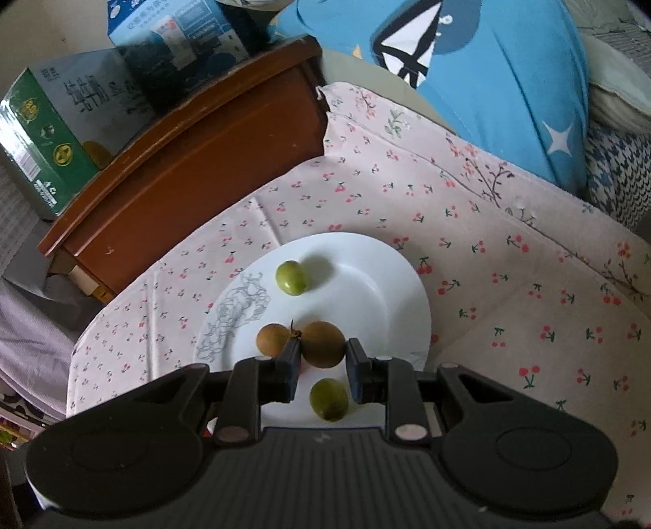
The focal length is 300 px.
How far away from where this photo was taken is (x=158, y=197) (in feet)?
1.200

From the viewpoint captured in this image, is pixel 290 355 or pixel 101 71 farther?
pixel 101 71

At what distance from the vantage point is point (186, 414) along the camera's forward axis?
63 mm

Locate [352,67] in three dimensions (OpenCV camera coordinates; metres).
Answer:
(0.031, -0.211, 0.258)

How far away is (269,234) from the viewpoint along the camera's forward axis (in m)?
0.348

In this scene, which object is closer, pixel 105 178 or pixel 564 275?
pixel 564 275

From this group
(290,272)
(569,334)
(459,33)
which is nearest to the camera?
(459,33)

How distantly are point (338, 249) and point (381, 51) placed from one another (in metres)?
0.178

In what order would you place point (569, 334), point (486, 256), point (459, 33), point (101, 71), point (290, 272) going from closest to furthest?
1. point (459, 33)
2. point (569, 334)
3. point (486, 256)
4. point (290, 272)
5. point (101, 71)

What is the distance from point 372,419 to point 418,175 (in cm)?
21.4

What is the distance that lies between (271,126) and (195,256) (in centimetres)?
20.3

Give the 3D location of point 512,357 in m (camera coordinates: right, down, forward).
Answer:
(0.122, 0.054, 0.161)

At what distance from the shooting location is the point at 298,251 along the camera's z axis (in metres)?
0.290

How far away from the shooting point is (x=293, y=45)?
0.953 feet

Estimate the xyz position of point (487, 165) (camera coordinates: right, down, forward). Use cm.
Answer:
(10.8, -7.0, 16.8)

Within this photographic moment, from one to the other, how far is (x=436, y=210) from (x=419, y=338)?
0.422 ft

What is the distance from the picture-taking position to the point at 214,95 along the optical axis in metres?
0.299

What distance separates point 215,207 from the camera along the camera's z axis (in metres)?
0.411

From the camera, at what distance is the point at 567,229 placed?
14.0 cm

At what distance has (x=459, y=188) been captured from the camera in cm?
21.7

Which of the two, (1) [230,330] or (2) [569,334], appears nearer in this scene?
(2) [569,334]

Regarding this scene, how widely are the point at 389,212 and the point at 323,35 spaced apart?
214 mm
